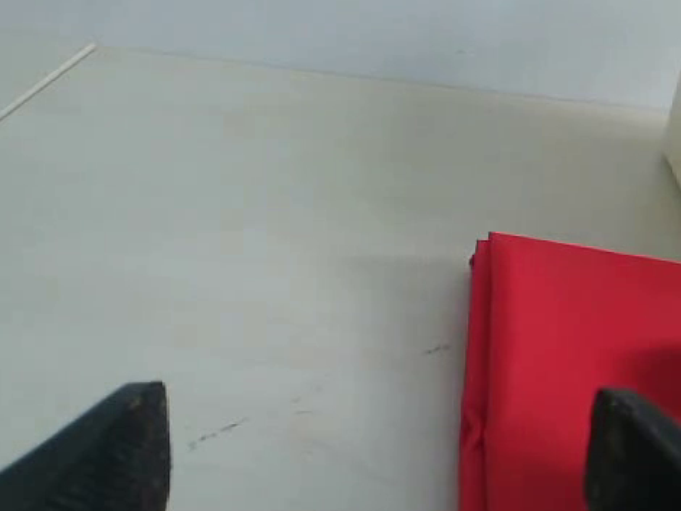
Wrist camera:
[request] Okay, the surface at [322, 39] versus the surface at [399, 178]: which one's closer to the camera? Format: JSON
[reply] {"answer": "surface at [399, 178]"}
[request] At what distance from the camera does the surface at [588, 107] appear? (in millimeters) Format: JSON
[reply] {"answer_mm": 643}
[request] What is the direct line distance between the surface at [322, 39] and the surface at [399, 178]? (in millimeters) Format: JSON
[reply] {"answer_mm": 213}
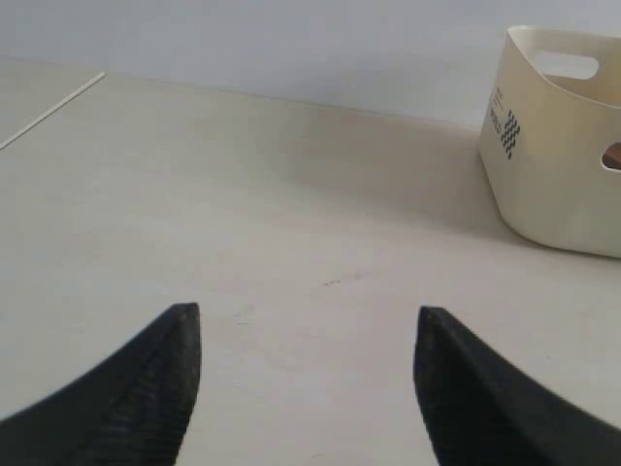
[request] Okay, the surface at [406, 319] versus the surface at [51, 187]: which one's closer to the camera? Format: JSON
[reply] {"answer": "surface at [406, 319]"}
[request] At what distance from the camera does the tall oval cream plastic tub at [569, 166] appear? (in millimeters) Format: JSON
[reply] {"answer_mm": 391}
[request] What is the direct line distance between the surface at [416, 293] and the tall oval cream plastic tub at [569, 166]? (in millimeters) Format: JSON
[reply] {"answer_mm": 162}
